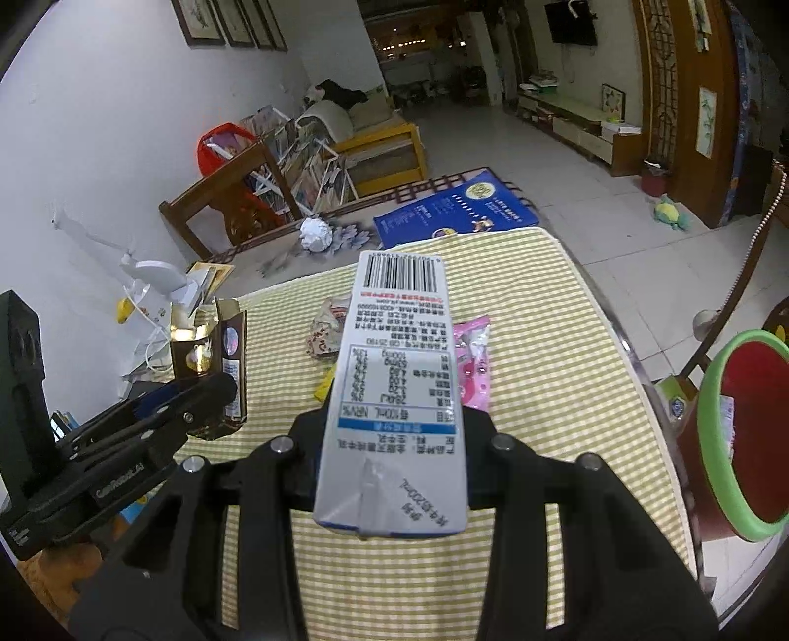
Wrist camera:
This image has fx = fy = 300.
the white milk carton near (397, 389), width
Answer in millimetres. about 38 mm
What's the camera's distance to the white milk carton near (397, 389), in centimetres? about 8.6 cm
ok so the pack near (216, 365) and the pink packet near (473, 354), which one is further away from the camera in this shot the pink packet
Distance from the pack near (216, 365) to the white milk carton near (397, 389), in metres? about 0.132 m
